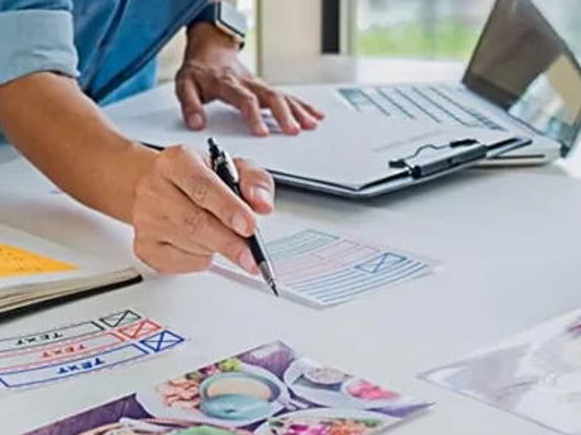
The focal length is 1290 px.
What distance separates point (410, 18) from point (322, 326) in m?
2.00

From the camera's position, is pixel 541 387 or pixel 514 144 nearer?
pixel 541 387

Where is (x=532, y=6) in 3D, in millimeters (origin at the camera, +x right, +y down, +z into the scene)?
(246, -215, 1326)

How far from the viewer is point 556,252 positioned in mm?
963

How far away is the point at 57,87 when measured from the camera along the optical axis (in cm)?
103

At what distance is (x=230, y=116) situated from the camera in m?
1.29

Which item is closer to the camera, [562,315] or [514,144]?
[562,315]

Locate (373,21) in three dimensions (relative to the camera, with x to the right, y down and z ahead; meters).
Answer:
(0.17, -0.41, 2.73)

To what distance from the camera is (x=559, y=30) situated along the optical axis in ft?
4.15

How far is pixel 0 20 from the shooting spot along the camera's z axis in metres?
1.03

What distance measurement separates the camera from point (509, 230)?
3.33ft

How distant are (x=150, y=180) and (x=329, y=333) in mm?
172

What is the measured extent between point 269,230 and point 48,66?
0.22 m

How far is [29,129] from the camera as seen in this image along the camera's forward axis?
1.04 meters

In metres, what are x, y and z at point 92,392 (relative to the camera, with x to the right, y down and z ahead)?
(-0.11, 0.10, 0.73)

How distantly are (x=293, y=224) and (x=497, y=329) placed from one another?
0.26 metres

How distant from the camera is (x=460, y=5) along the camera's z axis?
107 inches

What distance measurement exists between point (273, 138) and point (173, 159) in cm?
34

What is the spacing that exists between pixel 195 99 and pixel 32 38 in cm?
27

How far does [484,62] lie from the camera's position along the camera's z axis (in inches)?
54.3
